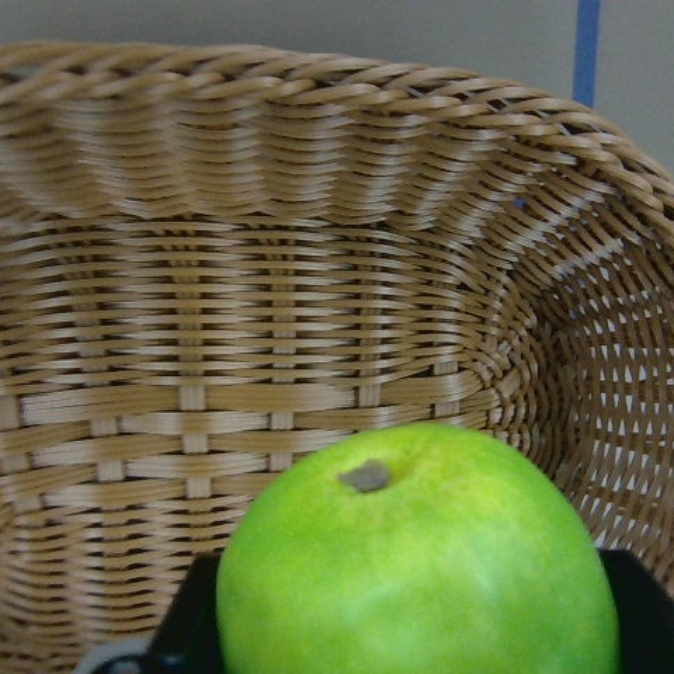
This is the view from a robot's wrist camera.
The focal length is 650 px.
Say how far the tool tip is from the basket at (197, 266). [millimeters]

134 millimeters

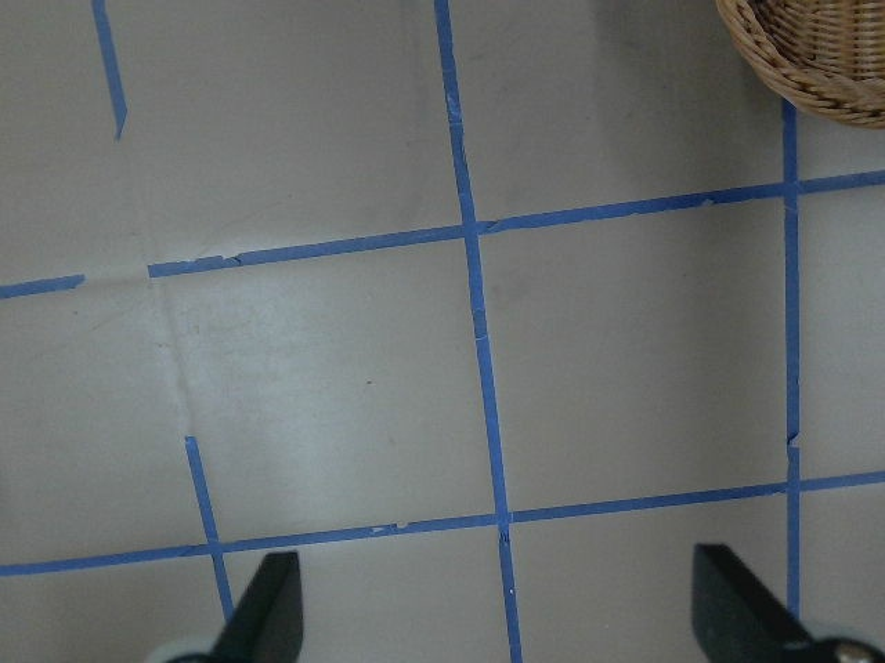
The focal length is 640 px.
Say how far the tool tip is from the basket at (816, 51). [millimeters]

444 millimeters

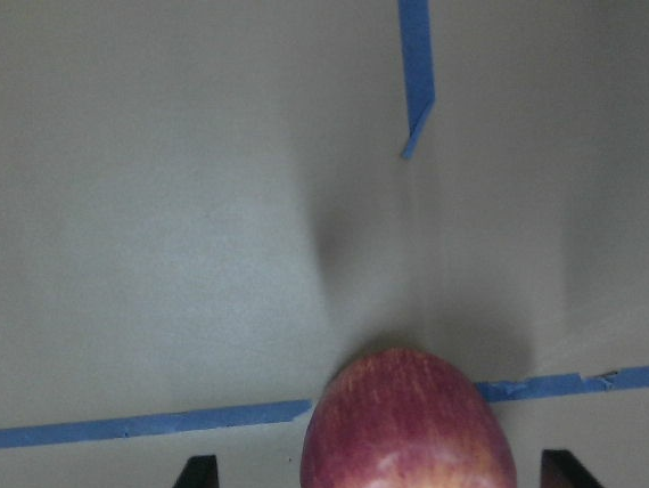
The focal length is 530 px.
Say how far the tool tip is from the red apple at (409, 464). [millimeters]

13 millimeters

